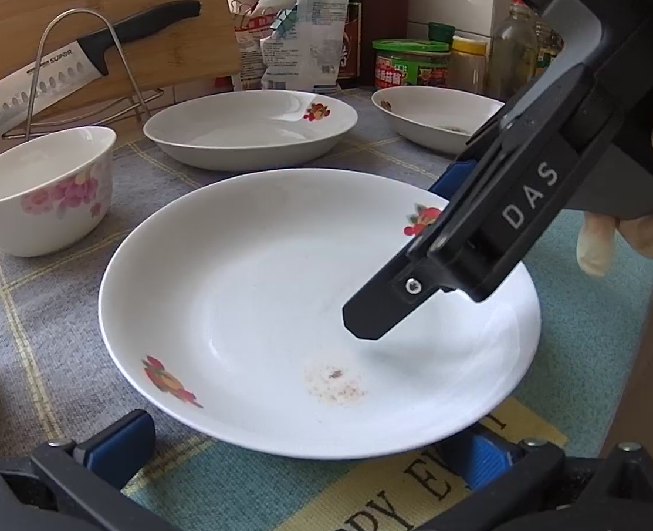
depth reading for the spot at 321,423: 14 cm
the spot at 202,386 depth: 15 cm
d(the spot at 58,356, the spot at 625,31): 25 cm
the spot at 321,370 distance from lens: 17 cm
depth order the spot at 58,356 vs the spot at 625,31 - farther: The spot at 58,356
